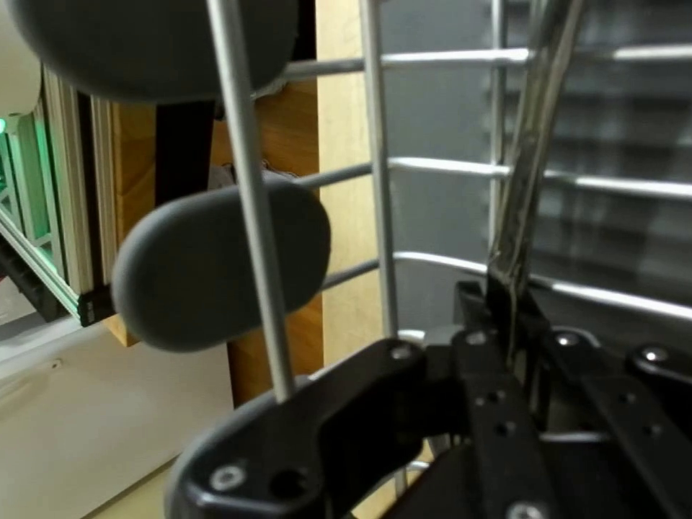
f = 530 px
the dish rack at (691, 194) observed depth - 13.4 cm
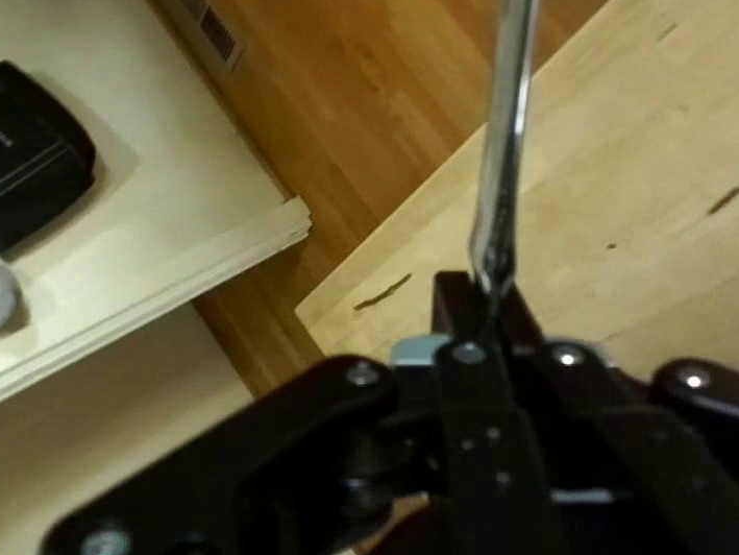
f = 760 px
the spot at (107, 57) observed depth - 210.5 cm
